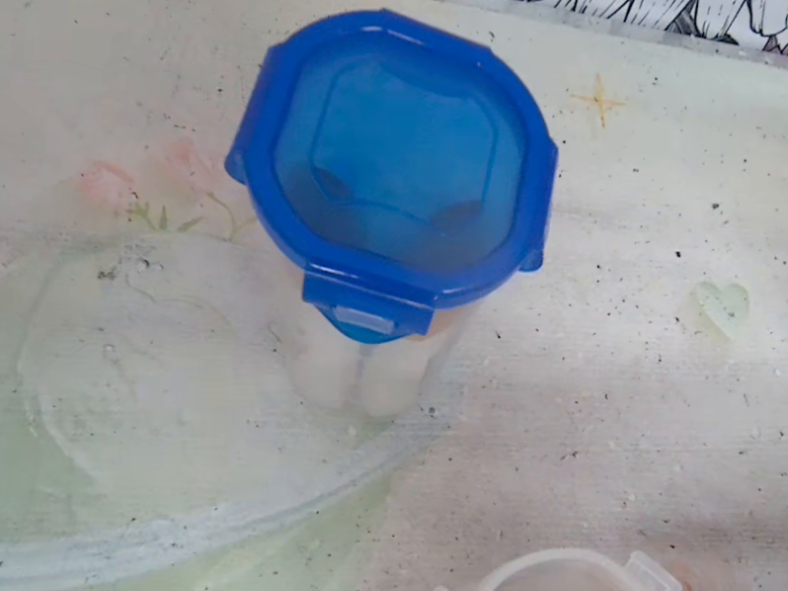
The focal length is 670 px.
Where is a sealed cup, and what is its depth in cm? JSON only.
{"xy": [396, 155], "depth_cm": 18.0}
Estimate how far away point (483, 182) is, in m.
0.184
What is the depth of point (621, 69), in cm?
41.1
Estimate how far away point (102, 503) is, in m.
0.265
